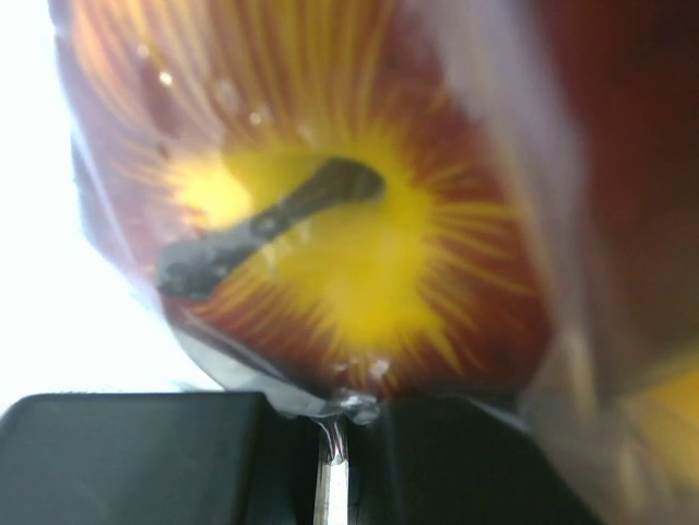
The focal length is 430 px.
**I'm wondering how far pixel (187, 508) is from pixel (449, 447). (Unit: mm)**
approx 19 millimeters

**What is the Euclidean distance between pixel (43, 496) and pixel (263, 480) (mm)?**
roughly 16 millimeters

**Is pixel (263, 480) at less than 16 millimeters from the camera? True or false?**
False.

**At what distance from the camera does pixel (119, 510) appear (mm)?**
Looks like 28 millimeters.

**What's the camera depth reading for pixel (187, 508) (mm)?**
It's roughly 28 millimeters from the lens.

